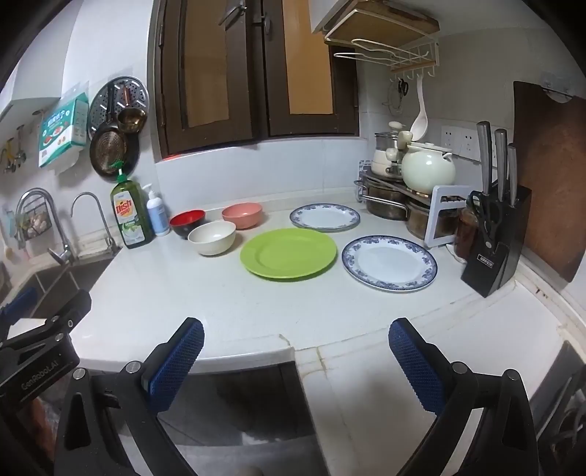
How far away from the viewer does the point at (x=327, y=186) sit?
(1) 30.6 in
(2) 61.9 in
(1)
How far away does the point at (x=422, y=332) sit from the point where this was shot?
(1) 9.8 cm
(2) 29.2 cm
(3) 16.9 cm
(2)
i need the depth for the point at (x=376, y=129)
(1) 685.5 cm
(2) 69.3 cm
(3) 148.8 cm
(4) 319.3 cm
(2)
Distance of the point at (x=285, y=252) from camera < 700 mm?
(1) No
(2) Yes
(2)
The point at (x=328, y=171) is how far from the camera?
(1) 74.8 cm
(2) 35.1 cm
(1)
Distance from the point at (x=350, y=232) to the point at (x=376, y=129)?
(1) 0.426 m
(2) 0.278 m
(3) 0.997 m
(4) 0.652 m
(1)
